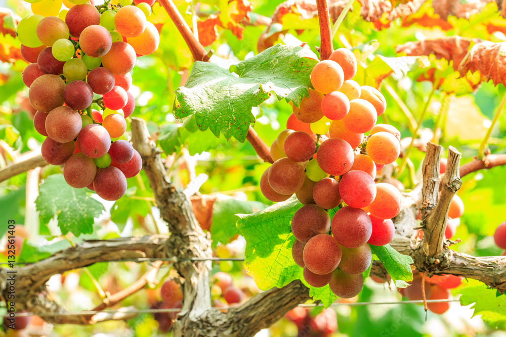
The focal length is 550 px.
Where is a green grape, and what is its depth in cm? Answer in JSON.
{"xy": [29, 31], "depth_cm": 34.8}
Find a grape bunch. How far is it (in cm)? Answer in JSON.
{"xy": [337, 175], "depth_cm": 34.2}
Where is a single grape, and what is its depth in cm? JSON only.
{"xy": [351, 227], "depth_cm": 31.7}
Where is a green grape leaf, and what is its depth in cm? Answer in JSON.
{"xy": [243, 89], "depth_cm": 33.1}
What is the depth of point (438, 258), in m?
0.40
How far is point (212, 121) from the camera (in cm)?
32.3
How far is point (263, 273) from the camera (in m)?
0.41
